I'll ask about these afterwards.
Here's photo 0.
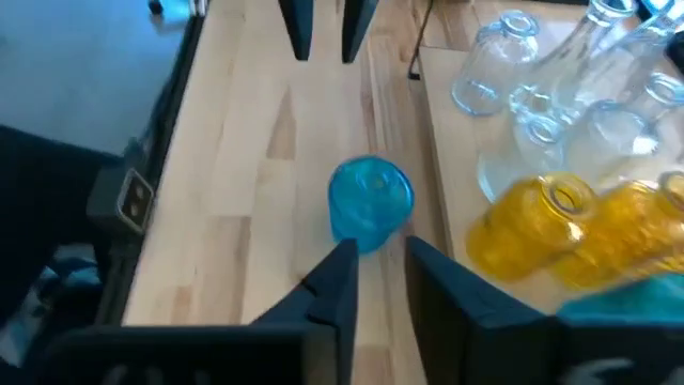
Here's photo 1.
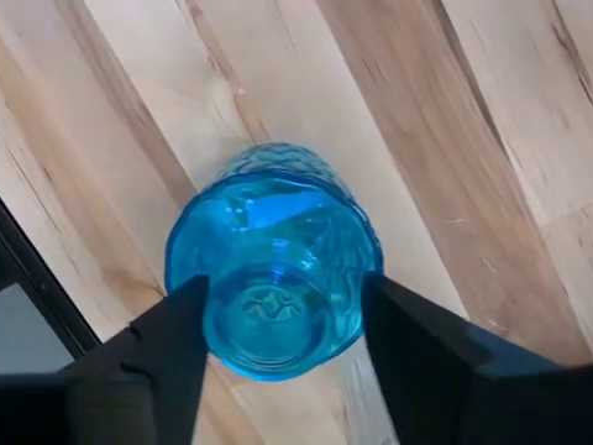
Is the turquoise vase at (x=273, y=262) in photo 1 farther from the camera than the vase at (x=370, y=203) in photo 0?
no
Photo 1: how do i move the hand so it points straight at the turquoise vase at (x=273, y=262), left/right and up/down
left: 0.4 centimetres, up: 1.0 centimetres
